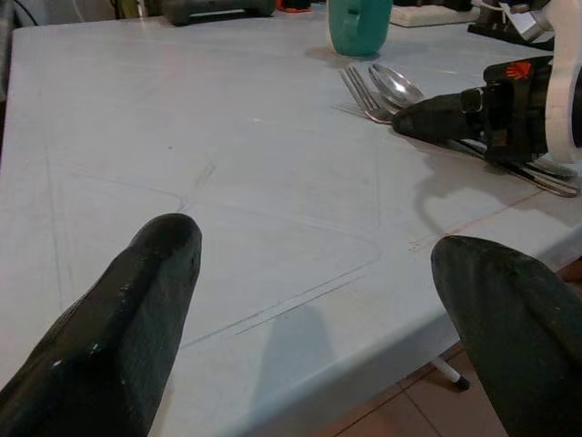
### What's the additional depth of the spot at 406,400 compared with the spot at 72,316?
31.8 inches

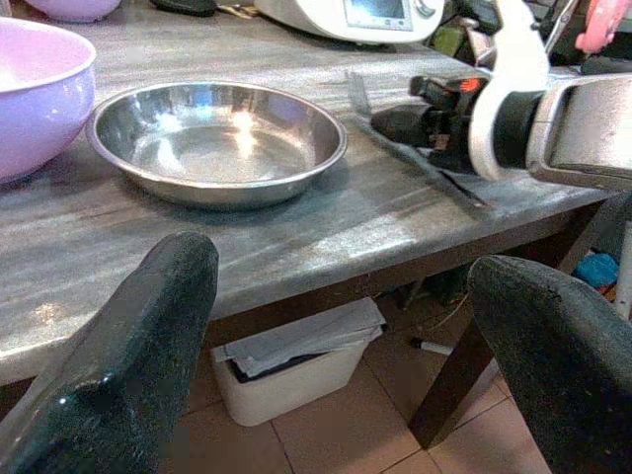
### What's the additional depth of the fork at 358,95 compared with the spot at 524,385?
13.4 inches

